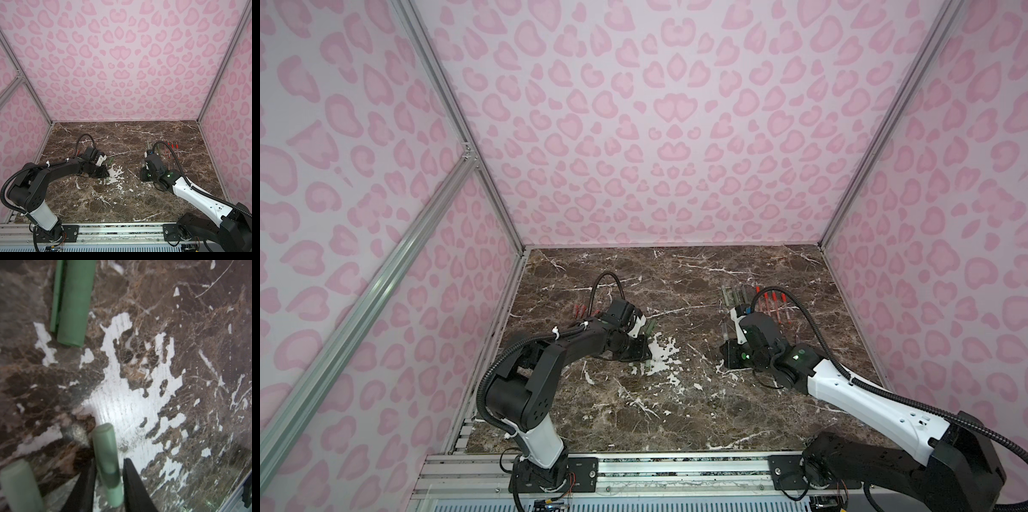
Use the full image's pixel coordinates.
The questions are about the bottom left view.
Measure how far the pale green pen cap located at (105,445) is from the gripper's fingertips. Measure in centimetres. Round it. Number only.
2
